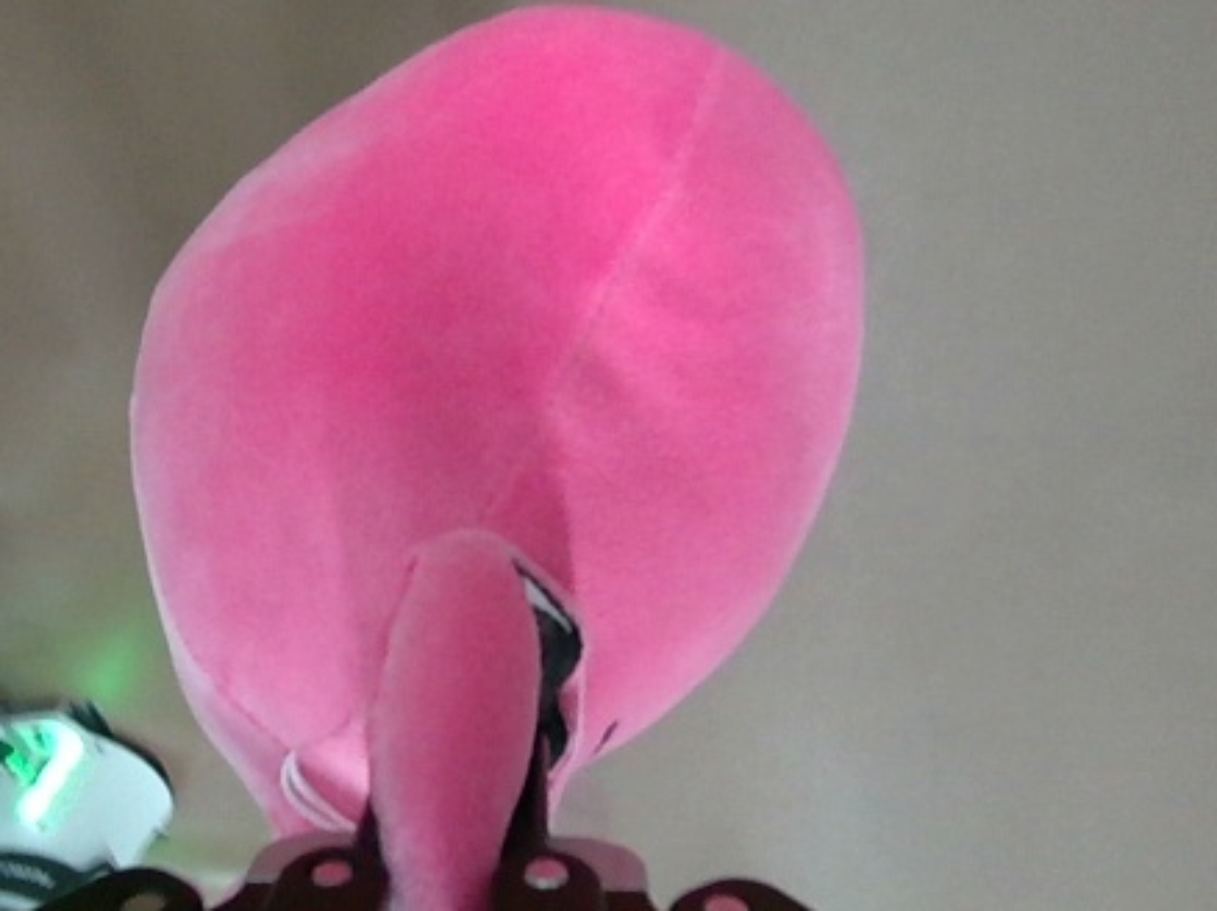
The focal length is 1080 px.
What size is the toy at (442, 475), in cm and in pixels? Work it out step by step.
True span ~ 16.3 cm
Edge pixels: (244, 780), (720, 49)
Span in the image = sqrt((720 - 244)**2 + (780 - 49)**2) = 872 px
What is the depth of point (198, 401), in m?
0.196
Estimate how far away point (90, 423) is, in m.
0.709
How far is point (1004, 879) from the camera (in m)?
0.883
